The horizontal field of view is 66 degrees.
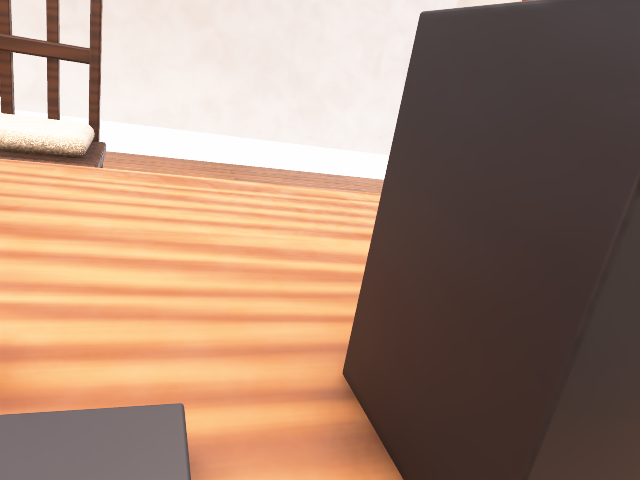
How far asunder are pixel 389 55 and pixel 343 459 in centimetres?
664.4

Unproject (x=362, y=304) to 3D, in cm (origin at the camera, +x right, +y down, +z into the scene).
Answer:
(2.6, 3.9, 29.6)

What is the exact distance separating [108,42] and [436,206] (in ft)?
19.711

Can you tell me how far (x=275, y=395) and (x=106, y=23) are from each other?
235.07 inches

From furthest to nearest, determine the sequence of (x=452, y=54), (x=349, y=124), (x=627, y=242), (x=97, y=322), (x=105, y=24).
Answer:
(x=349, y=124) → (x=105, y=24) → (x=97, y=322) → (x=452, y=54) → (x=627, y=242)

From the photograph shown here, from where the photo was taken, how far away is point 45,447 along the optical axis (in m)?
0.189

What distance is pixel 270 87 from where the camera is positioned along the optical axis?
6.028 m

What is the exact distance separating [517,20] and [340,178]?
15.186 ft

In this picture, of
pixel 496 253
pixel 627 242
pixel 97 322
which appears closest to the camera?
pixel 627 242

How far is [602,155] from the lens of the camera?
0.146m

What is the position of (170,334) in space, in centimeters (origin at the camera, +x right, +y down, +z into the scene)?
(-10.1, 6.4, 33.1)

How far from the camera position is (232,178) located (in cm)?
403.3

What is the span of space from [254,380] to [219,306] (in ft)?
0.310

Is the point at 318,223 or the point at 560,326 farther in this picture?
the point at 318,223

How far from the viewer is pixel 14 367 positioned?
0.274m

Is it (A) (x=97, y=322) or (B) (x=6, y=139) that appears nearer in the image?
(A) (x=97, y=322)

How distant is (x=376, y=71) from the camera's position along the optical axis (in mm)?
6367

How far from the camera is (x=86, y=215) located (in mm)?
514

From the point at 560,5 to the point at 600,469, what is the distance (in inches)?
6.53

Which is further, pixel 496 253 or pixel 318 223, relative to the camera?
pixel 318 223

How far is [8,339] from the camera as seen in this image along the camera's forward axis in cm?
29.6

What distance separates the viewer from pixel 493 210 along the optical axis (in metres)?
0.190

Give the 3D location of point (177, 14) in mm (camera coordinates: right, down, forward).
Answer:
(-1579, -2499, 5434)
